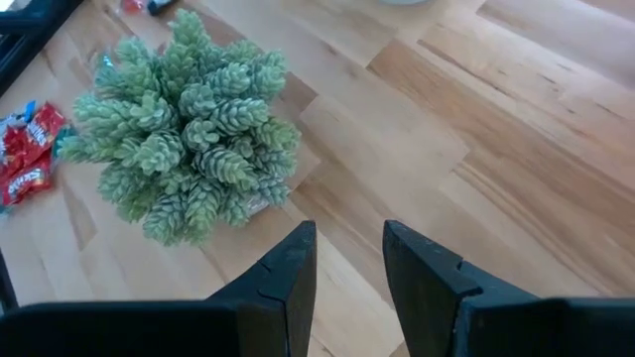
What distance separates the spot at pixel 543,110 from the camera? about 23.2 cm
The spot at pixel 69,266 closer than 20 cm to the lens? no
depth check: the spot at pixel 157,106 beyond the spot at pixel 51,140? no
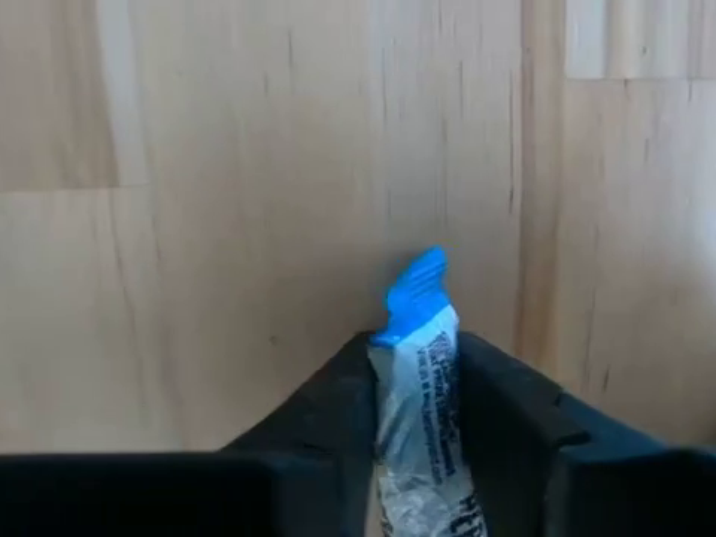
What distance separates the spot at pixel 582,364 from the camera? about 11.6 cm
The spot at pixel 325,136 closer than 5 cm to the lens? no
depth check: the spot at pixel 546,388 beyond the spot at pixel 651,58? no
